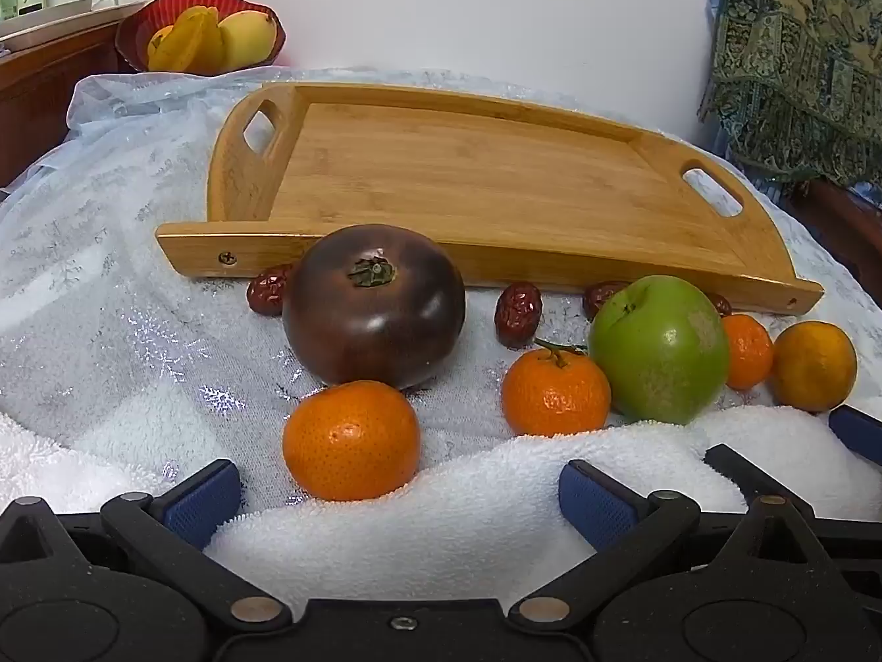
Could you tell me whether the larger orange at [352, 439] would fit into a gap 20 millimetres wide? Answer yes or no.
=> no
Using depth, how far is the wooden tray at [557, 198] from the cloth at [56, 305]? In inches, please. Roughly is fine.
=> Somewhere around 11 inches.
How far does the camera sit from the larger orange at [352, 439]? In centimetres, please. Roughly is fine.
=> Roughly 13 centimetres.
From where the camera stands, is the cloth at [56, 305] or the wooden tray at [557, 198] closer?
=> The cloth, it seems.
